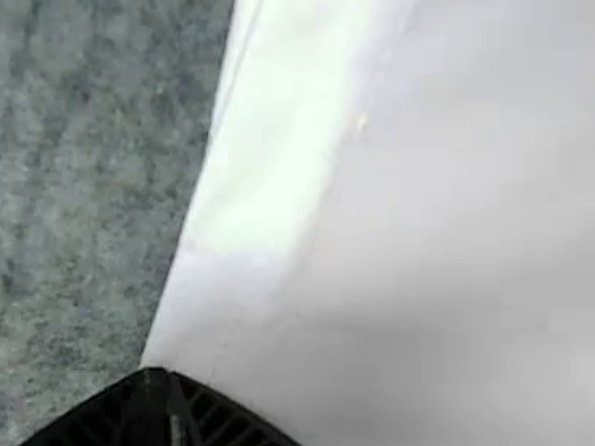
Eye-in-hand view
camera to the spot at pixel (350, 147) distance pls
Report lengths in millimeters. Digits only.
112
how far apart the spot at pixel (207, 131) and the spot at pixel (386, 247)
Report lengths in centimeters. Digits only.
3.3
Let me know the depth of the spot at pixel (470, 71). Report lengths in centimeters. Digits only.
11.1
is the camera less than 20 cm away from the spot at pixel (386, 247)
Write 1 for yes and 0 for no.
1
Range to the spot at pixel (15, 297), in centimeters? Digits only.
11.3
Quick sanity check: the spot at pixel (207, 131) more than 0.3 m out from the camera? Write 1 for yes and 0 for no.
0
